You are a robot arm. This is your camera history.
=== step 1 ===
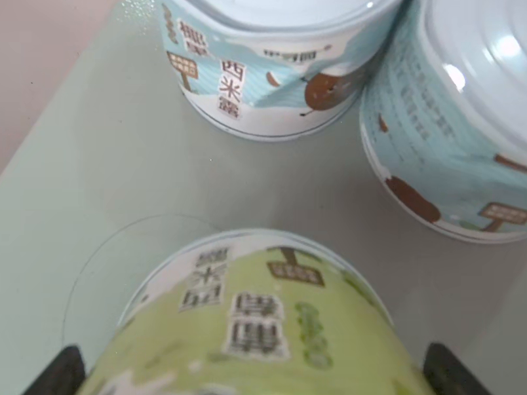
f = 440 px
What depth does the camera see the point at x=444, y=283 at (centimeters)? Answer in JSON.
{"result_cm": 14.6}
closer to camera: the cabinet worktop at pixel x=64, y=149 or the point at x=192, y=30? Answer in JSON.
{"result": "point at x=192, y=30"}
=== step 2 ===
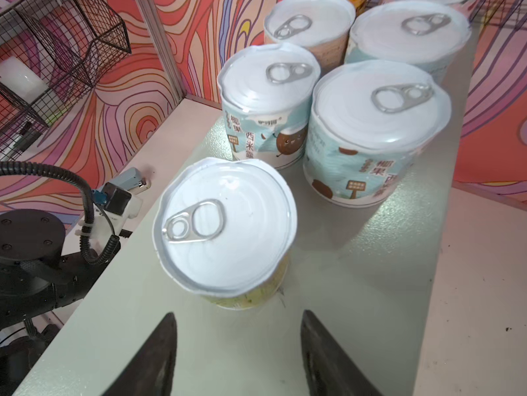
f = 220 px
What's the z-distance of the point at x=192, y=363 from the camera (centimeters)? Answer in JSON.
{"result_cm": 13.6}
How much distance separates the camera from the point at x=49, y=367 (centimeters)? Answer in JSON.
{"result_cm": 13.4}
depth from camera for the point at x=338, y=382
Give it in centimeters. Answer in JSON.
{"result_cm": 6.5}
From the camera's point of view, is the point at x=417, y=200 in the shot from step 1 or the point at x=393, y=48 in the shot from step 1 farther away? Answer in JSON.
{"result": "point at x=417, y=200 in the shot from step 1"}
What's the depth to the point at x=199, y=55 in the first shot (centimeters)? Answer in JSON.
{"result_cm": 11.9}
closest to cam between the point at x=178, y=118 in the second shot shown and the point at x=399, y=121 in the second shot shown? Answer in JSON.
{"result": "point at x=399, y=121 in the second shot shown"}
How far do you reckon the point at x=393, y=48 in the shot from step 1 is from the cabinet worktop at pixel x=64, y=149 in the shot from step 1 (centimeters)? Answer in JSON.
{"result_cm": 11.2}
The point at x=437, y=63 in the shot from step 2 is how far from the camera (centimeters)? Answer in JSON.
{"result_cm": 16.3}
